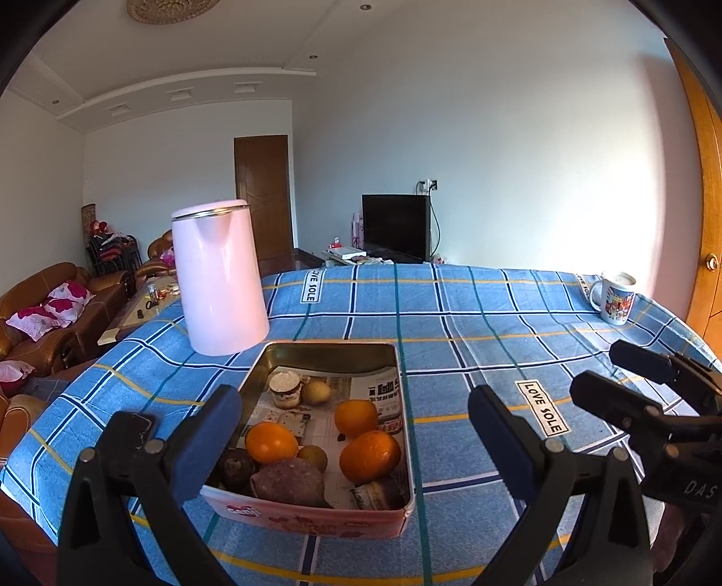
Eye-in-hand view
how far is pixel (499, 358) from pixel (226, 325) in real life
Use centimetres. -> Looks like 38.1 cm.
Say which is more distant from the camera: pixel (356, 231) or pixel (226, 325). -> Pixel (356, 231) lies farther out.
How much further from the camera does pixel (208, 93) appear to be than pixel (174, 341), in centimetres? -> Looks like 222.8 cm.
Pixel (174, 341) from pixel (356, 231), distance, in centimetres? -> Just about 230.7 cm.
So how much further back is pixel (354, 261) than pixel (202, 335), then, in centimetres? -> Looks like 179.1 cm.
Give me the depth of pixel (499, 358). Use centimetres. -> It's about 33.4 cm away.
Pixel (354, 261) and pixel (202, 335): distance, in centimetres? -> I get 185.2 cm.
